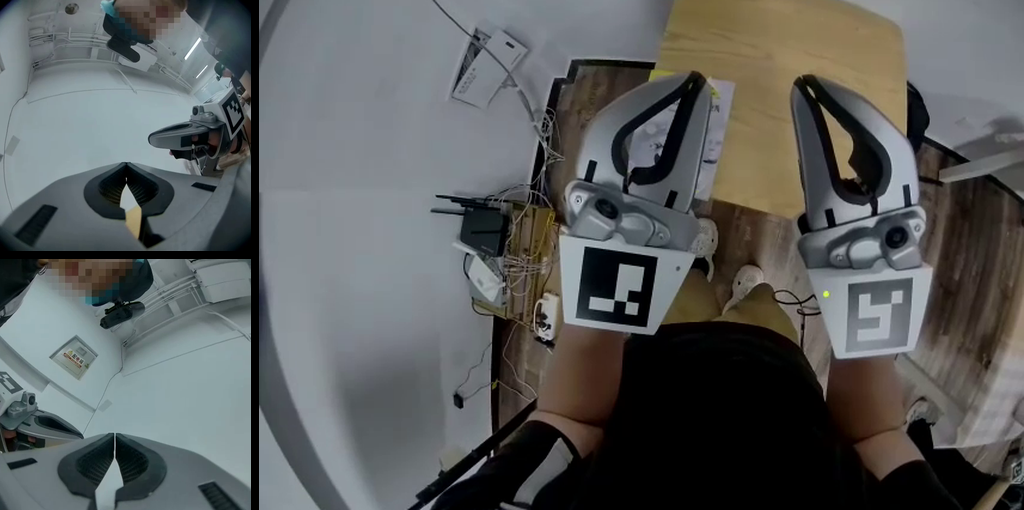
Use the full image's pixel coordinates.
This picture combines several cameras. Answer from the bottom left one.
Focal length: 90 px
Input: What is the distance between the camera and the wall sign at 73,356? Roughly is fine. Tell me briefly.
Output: Along the camera's viewing axis, the wall sign at 73,356 is 104 centimetres out.
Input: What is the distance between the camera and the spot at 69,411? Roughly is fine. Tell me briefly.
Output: Along the camera's viewing axis, the spot at 69,411 is 87 centimetres out.
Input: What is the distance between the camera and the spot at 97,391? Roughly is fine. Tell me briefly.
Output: Along the camera's viewing axis, the spot at 97,391 is 117 centimetres out.
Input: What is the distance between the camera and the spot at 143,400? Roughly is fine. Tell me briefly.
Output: Along the camera's viewing axis, the spot at 143,400 is 87 centimetres out.
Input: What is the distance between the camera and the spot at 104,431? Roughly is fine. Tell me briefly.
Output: Along the camera's viewing axis, the spot at 104,431 is 90 centimetres out.
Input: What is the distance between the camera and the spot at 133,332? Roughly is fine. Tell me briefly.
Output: Along the camera's viewing axis, the spot at 133,332 is 170 centimetres out.
